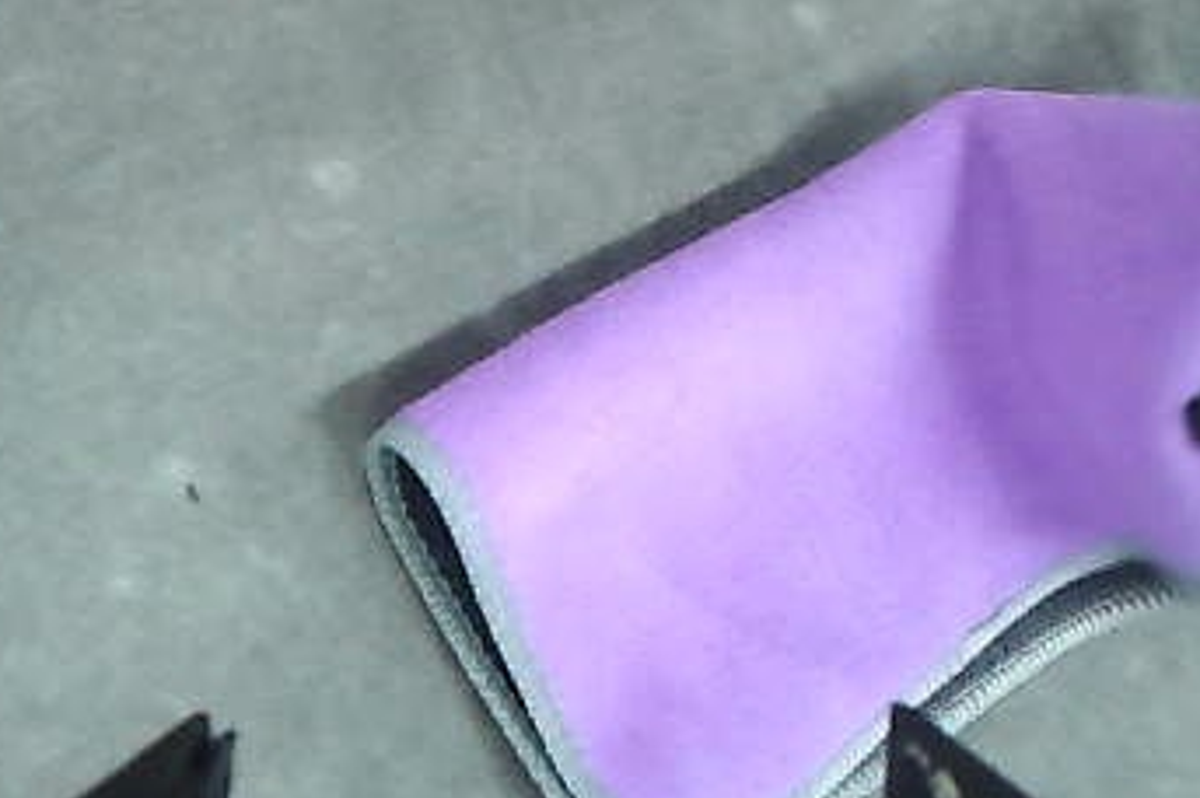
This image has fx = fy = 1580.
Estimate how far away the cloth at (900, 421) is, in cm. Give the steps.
Actual span: about 12.5 cm
Endpoints: (767, 209), (1049, 656)
Span in the image = sqrt((1049 - 767)^2 + (656 - 209)^2) = 529 px
Distance from the camera = focal length * actual span / span in the image = 1580 * 12.5 / 529 = 37.3 cm
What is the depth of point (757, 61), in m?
0.373
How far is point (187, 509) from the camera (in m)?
0.304
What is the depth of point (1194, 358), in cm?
30.9
